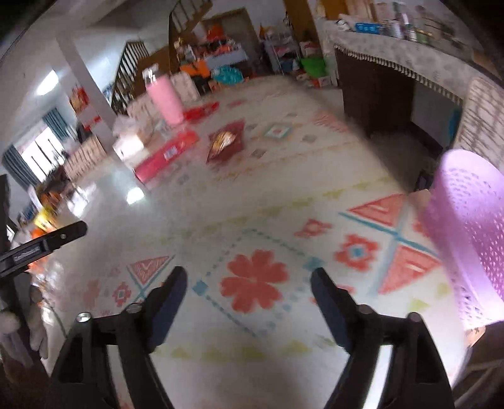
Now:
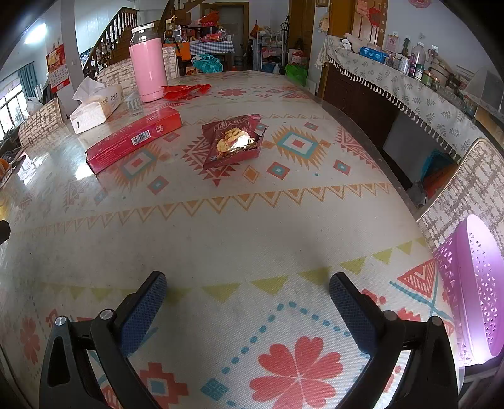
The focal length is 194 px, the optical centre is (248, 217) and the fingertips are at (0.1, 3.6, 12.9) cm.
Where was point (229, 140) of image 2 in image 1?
[219, 142]
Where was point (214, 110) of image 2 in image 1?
[222, 122]
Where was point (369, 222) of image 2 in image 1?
[324, 172]
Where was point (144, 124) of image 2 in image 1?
[171, 143]
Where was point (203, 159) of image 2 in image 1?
[207, 157]
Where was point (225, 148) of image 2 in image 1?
[217, 147]
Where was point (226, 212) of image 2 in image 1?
[221, 186]
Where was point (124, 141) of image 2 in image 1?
[159, 157]
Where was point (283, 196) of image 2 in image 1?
[257, 169]
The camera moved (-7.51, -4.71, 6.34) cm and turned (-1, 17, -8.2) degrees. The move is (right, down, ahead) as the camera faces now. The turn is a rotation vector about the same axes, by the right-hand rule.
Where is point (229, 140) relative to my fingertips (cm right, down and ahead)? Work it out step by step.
In image 1: (219, 142)
Lens distortion: small
Corrected for the turn = (219, 142) rotated by (1, -17, 8.2) degrees = (168, 123)
Shift in x = 168 - 229 = -61 px
Pixels from centre = 168 - 248 = -80 px
Depth = (focal length · move right - pixels from centre · move ahead) / shift = (194 · (-7.51) - (-80) · 6.34) / (-61) = (-1456.94 - (-507.2)) / (-61) = -949.74 / (-61) = 15.6 cm
Right of the camera ≈ -1.7 cm
Down from the camera ≈ -6.6 cm
Offset = (right, down, depth) - fingertips = (-1.7, -6.6, 15.6) - (0.1, 3.6, 12.9) = (-1.8, -10.2, 2.7) cm
If I closed now, would that point be between the fingertips? no
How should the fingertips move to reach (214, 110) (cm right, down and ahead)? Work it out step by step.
In image 1: (222, 122)
Lens distortion: noticeable, but triangulation still works here
Corrected for the turn = (222, 122) rotated by (1, -17, 8.2) degrees = (175, 103)
Shift in x = 175 - 214 = -39 px
Pixels from centre = 175 - 248 = -73 px
Depth = (focal length · move right - pixels from centre · move ahead) / shift = (194 · (-7.51) - (-73) · 6.34) / (-39) = (-1456.94 - (-462.82)) / (-39) = -994.12 / (-39) = 25.5 cm
Right of the camera ≈ -5.1 cm
Down from the camera ≈ -15.9 cm
Offset = (right, down, depth) - fingertips = (-5.1, -15.9, 25.5) - (0.1, 3.6, 12.9) = (-5.2, -19.5, 12.6) cm
If I closed now, would that point be between the fingertips? no
